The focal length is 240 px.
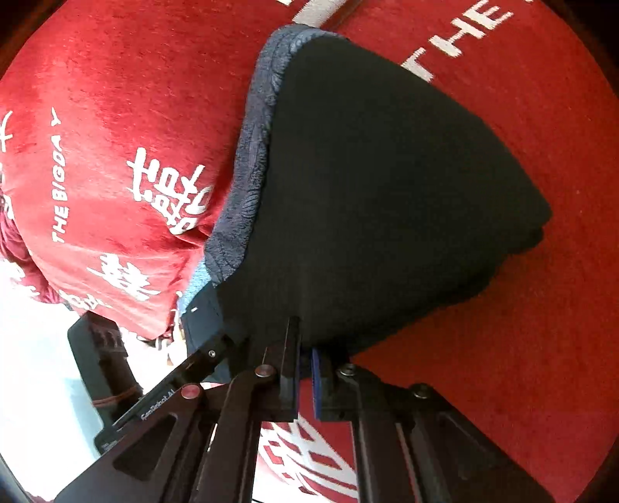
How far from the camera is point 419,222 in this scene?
0.096 m

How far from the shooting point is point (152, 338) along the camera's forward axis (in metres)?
0.953

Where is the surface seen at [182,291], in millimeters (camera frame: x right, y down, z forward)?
(-354, 81, 629)

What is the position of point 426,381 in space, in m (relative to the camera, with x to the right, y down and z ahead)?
(0.067, 0.064, 0.106)

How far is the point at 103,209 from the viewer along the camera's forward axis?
0.308m

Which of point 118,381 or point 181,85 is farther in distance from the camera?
point 181,85

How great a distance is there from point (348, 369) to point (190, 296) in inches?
15.67

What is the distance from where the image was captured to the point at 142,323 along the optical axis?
754 millimetres

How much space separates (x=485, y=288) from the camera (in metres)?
0.085

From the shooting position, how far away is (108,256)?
1.248 feet

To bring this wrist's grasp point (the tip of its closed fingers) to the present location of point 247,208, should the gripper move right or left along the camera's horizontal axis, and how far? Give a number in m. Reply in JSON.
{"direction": "left", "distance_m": 0.043}

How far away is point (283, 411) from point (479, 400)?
0.326 ft

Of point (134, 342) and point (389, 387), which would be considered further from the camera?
point (134, 342)

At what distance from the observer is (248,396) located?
67 mm

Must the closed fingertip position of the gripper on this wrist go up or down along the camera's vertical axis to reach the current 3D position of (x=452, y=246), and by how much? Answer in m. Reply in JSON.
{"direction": "up", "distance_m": 0.044}

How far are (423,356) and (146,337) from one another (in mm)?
1246

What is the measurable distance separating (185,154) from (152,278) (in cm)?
35.5

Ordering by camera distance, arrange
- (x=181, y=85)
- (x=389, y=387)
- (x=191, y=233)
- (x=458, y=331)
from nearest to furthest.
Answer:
1. (x=389, y=387)
2. (x=458, y=331)
3. (x=181, y=85)
4. (x=191, y=233)

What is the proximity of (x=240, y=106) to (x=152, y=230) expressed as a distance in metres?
0.292

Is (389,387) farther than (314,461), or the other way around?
(314,461)

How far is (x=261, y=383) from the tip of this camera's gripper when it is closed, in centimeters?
5.7

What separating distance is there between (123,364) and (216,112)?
0.798 feet

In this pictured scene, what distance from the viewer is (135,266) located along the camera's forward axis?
0.418 metres

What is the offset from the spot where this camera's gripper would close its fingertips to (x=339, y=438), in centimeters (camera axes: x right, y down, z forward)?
(2.4, 9.0, 0.8)

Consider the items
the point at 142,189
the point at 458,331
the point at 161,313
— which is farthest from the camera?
the point at 161,313

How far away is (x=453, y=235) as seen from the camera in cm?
9.0

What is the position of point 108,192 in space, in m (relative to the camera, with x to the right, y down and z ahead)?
(-0.322, -0.117, 0.282)
